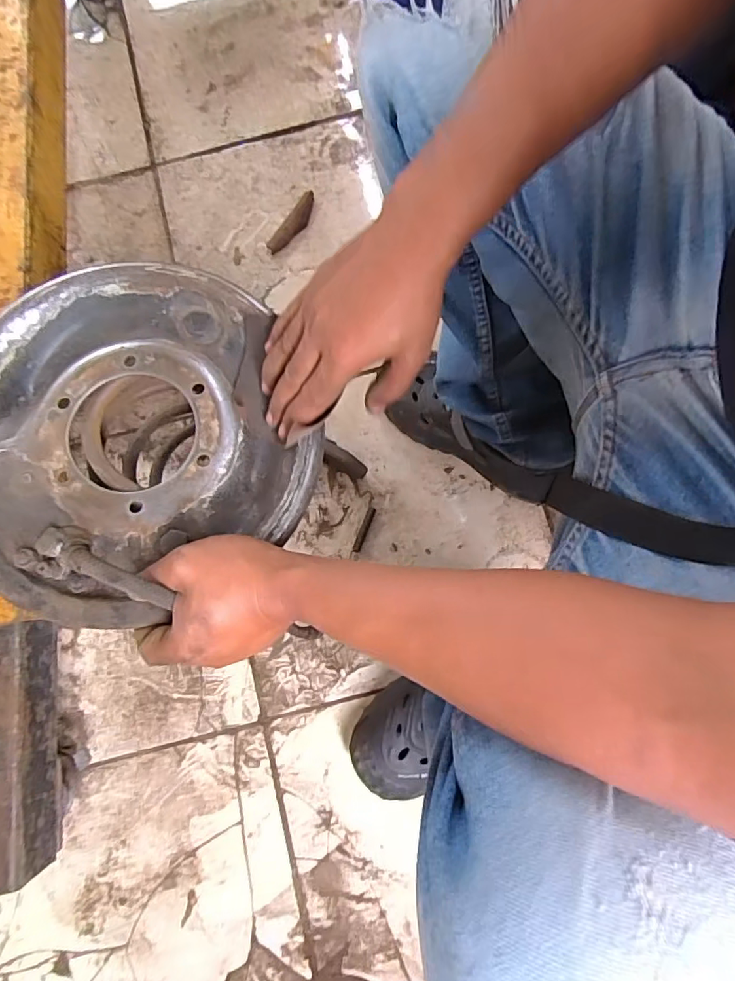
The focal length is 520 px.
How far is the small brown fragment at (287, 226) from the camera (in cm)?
75.5
